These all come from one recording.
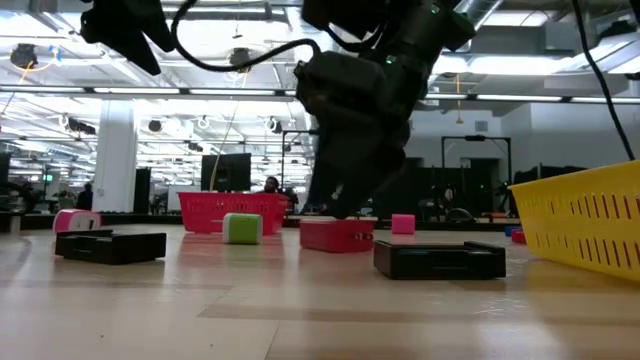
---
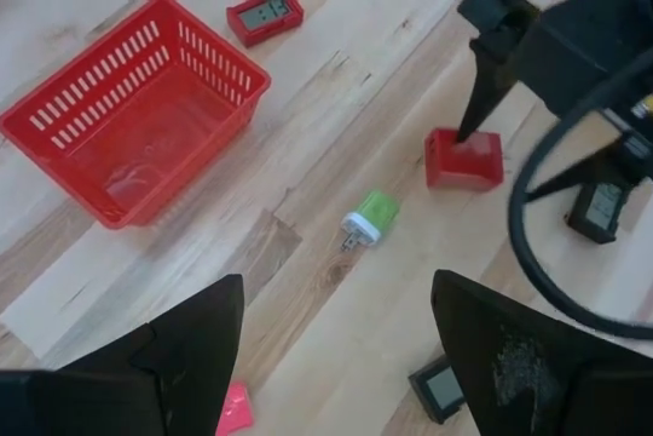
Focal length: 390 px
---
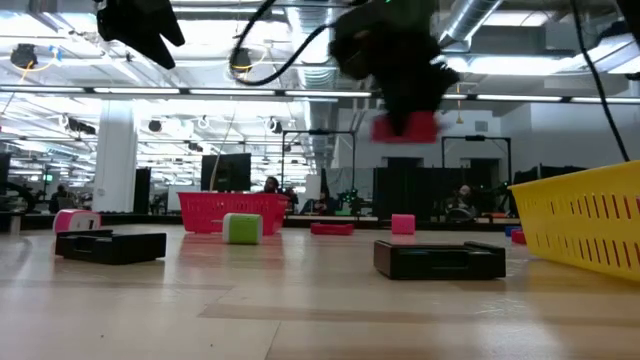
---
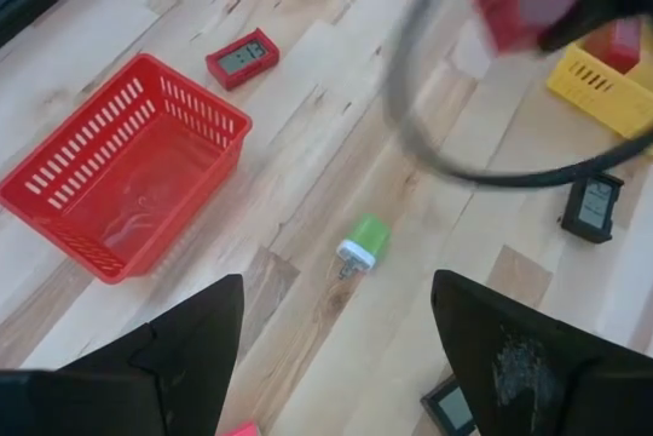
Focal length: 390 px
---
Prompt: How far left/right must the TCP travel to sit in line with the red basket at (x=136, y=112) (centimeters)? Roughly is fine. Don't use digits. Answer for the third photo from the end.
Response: left fifteen centimetres

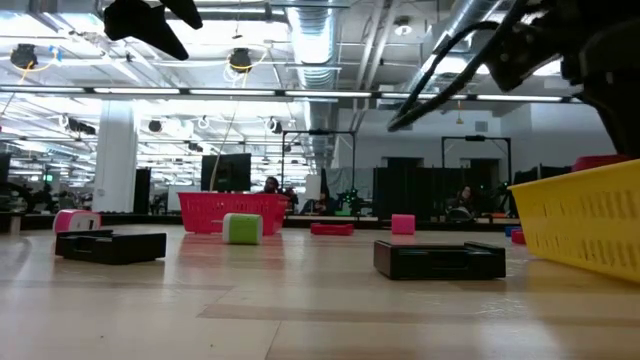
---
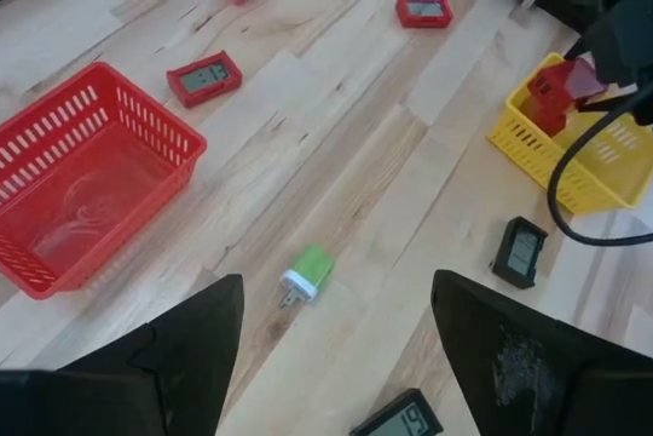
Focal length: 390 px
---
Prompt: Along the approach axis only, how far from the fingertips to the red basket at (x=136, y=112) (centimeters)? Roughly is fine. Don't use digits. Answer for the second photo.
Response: twenty-four centimetres

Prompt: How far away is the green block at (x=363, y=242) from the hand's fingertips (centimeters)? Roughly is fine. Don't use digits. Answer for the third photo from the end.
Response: nineteen centimetres

